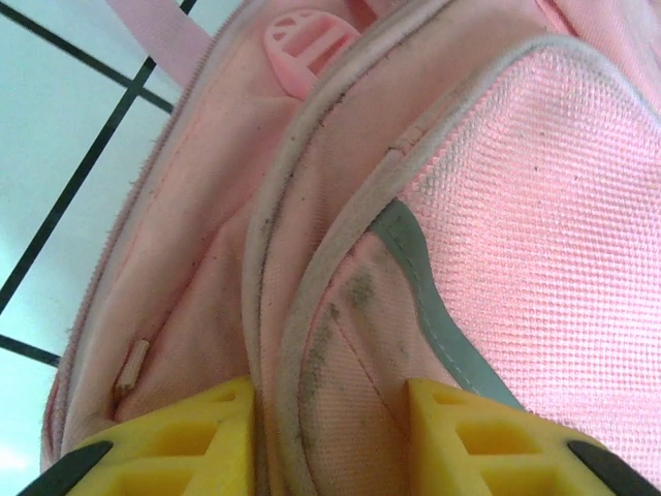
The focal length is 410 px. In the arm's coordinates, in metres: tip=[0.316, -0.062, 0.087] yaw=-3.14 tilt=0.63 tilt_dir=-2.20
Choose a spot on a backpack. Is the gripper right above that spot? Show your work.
Backpack: at (341, 310)
Spot straight below the gripper: (334, 399)
Gap right in the picture ≈ -0.005 m
Gap up in the picture ≈ 0.022 m
Picture right, in the arm's axes = (cos(yaw), sin(yaw)) = (cos(-3.14), sin(-3.14)) = (-1.000, -0.002)
Picture up, in the arm's axes = (-sin(yaw), cos(yaw)) = (0.002, -1.000)
Move = gap right × picture right + gap up × picture up = -0.005 × (-1.000, -0.002) + 0.022 × (0.002, -1.000) = (0.005, -0.022) m
Target = tip + move = (0.316, -0.062) + (0.005, -0.022) = (0.321, -0.084) m
Length of the move = √(0.005² + (-0.022)²) = 0.023 m
Lined up (within 0.02 m)? 0.023 ≥ 0.02, so no
